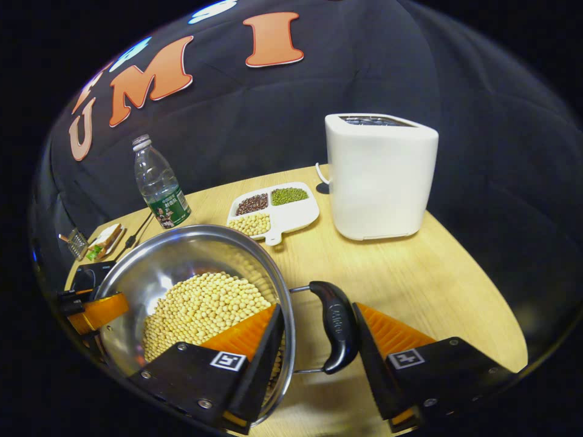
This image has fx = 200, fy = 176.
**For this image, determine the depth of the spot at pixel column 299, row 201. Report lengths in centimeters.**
32.4 cm.

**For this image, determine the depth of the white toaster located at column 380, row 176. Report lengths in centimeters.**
17.3 cm.

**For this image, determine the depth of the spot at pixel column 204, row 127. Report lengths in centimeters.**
45.9 cm.

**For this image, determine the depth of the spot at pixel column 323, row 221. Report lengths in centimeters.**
29.0 cm.

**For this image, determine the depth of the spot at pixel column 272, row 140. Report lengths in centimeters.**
50.8 cm.

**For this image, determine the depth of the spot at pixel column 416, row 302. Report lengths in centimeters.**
14.6 cm.

